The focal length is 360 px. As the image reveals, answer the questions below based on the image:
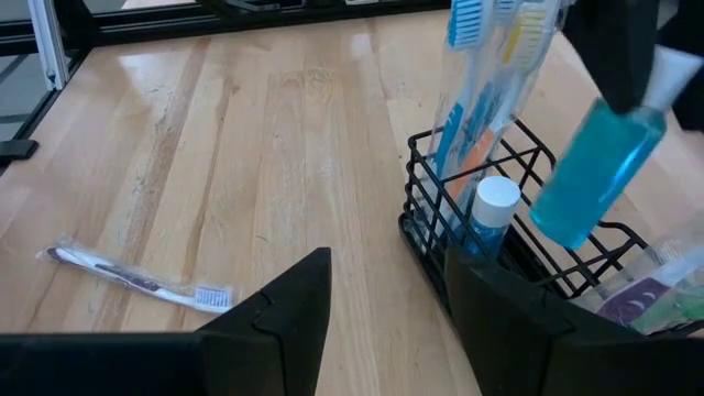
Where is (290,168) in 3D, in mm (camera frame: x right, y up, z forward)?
(-63, 31, 354)

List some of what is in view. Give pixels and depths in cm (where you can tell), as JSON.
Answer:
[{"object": "white-capped tube", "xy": [497, 200], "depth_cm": 19.1}, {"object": "small black wire basket", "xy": [517, 238]}, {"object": "white cap", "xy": [669, 79], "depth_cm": 13.6}]

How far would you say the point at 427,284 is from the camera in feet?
0.886

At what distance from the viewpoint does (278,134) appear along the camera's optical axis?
15.25 inches

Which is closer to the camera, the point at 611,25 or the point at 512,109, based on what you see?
the point at 611,25

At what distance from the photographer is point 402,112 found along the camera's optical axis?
1.302ft

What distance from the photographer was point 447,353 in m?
0.238

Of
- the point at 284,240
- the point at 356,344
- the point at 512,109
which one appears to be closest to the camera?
the point at 512,109

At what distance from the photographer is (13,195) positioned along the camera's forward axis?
35.4 centimetres

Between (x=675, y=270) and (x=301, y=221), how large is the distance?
24.8 centimetres

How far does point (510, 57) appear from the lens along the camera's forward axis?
16.4 cm

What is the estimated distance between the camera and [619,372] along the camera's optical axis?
4.5cm

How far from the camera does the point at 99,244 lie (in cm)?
31.1

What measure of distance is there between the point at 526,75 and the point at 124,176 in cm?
37.3

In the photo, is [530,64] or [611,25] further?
[530,64]

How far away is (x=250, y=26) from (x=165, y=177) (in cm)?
30.1

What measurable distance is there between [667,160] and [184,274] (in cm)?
44.6

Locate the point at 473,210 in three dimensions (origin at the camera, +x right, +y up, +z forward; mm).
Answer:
(68, -6, 203)
